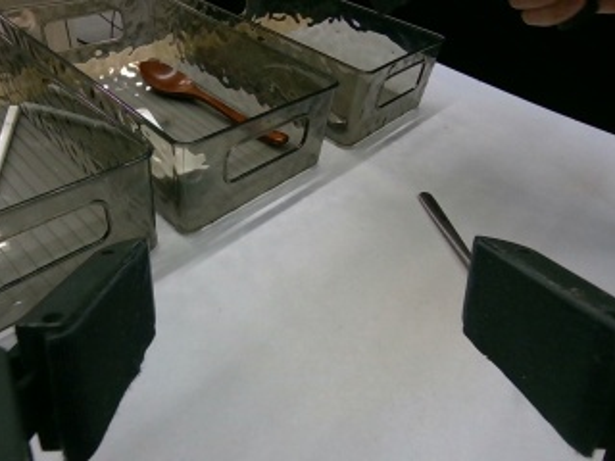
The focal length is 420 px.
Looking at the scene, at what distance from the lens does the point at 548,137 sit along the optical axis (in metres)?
0.490

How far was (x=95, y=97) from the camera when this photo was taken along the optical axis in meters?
0.269

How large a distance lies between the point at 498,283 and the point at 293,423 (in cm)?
15.7

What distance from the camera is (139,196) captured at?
23.5 cm

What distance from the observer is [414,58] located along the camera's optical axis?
0.402 m

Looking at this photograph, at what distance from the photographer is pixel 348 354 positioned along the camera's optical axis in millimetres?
246

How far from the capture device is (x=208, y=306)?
25.1cm

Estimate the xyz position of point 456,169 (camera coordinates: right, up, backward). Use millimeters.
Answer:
(141, 58, -408)

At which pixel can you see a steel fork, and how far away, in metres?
(444,225), 0.341 metres

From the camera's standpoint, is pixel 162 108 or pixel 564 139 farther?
pixel 564 139

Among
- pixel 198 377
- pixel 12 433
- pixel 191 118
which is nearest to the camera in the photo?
pixel 12 433

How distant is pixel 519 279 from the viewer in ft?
0.274

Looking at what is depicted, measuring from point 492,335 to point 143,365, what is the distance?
0.610 feet

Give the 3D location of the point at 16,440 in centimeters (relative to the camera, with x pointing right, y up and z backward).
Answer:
(-3.3, -2.4, -4.5)

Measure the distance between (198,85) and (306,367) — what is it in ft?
1.089

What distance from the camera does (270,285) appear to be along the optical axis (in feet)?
0.890

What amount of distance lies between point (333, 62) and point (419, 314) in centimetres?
22.1

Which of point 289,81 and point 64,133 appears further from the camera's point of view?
point 289,81
